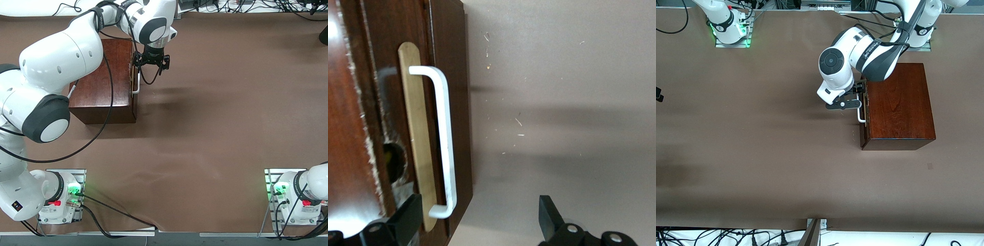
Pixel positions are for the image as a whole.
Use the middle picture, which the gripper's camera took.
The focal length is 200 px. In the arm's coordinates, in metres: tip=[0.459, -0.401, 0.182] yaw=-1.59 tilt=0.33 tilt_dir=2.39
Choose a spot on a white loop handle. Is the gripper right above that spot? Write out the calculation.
White loop handle: at (445, 148)
Spot straight below the gripper: (512, 125)
Gap right in the image ≈ -0.045 m
Gap up in the image ≈ 0.028 m, after correcting for the viewing angle (in raw pixels, the point is below the landing spot)
Image right, in the arm's axes = (cos(yaw), sin(yaw)) = (cos(-1.59), sin(-1.59)) = (-0.019, -1.000)
Image up, in the arm's axes = (-sin(yaw), cos(yaw)) = (1.000, -0.019)
Move = gap right × image right + gap up × image up = -0.045 × (-0.019, -1.000) + 0.028 × (1.000, -0.019) = (0.029, 0.044) m
New position = tip + move = (0.459, -0.401) + (0.029, 0.044) = (0.488, -0.357) m
Length of the move = √(0.029² + 0.044²) = 0.053 m
Lined up (within 0.02 m)? 0.053 ≥ 0.02, so no
